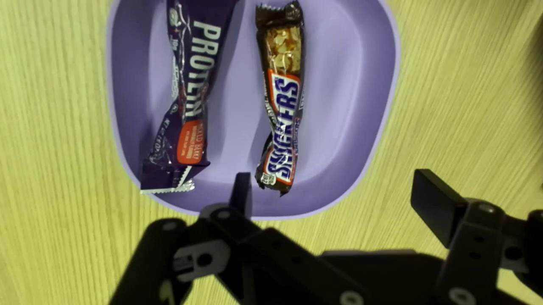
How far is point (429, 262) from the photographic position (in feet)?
0.306

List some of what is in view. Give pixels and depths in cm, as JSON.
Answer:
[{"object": "plate", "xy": [339, 98], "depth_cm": 24.3}, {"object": "dark purple protein bar", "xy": [193, 92], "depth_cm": 19.7}]

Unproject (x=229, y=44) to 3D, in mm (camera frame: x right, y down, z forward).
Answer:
(-31, -76, 217)

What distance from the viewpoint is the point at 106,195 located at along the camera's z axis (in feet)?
0.885

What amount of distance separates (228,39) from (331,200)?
154 millimetres

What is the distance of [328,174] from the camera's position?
0.276m

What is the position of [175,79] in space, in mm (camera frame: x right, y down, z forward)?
(-67, -50, 212)

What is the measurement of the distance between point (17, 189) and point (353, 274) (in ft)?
0.961

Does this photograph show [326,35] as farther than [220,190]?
No

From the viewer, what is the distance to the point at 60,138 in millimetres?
241

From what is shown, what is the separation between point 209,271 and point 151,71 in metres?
0.155

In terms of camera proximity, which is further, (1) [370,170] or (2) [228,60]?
(1) [370,170]

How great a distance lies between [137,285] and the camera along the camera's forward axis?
0.275 feet

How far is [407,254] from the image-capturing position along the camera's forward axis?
9.7 cm

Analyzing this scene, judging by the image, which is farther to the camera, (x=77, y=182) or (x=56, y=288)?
(x=56, y=288)

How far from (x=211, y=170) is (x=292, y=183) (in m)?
0.070

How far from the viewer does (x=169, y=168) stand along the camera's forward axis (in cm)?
22.2

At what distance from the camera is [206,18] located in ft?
0.600
